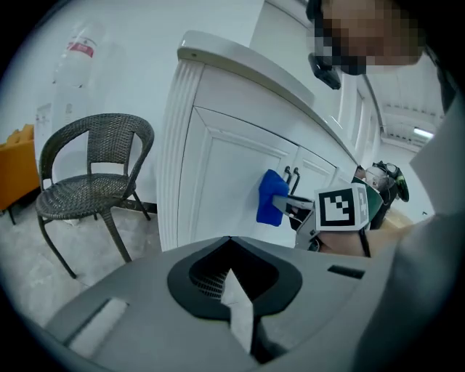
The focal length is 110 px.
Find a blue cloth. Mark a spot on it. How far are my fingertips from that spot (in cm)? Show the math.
Where the fingertips would meet: at (238, 234), depth ≈ 11.0 cm
Blue cloth: at (273, 185), depth ≈ 26.7 cm
Forward = object depth − fingertip depth = 26.7 − 11.0 = 15.7 cm
Right of the fingertips ≈ 9.8 cm
Down from the fingertips ≈ -4.9 cm
Straight-line distance = √(forward² + right² + down²) = √(15.7² + 9.8² + (-4.9)²) = 19.1 cm
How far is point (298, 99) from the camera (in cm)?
20.1
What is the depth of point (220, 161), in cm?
24.3
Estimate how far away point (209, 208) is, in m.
0.284
